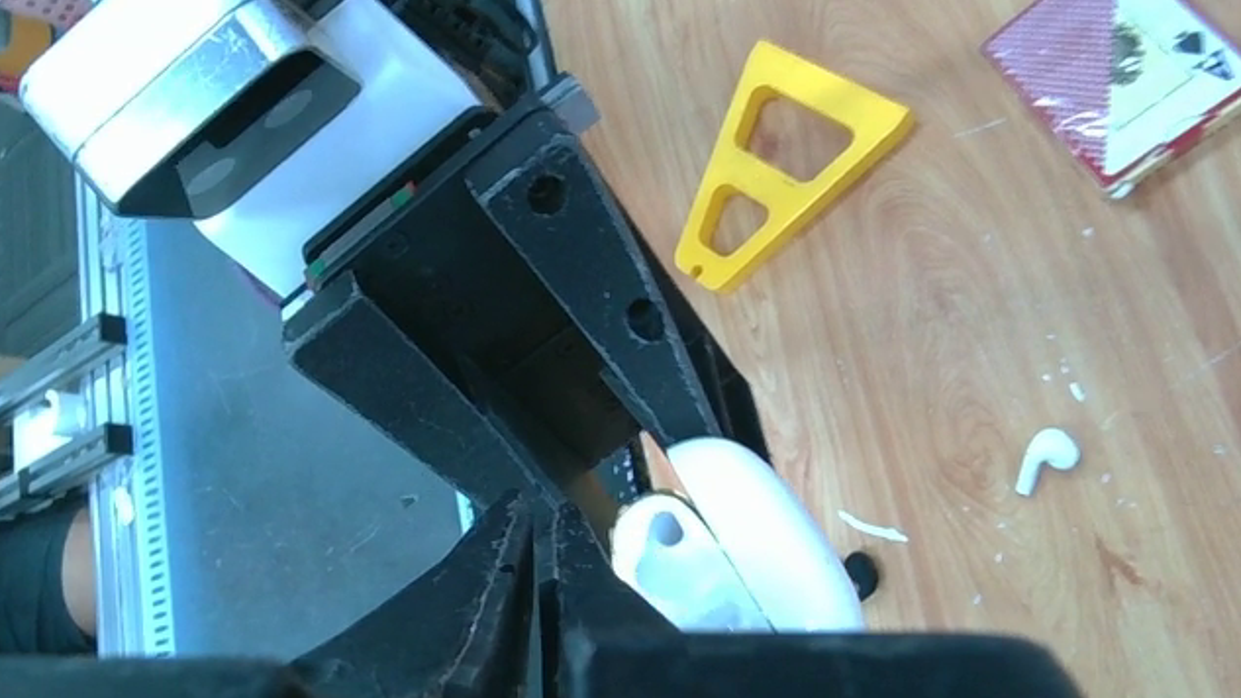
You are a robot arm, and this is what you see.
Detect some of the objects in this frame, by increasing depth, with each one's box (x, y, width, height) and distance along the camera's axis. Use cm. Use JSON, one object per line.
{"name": "white wireless earbud", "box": [1016, 427, 64, 71], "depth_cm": 35.7}
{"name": "yellow plastic triangular part", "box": [674, 41, 238, 251], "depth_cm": 40.6}

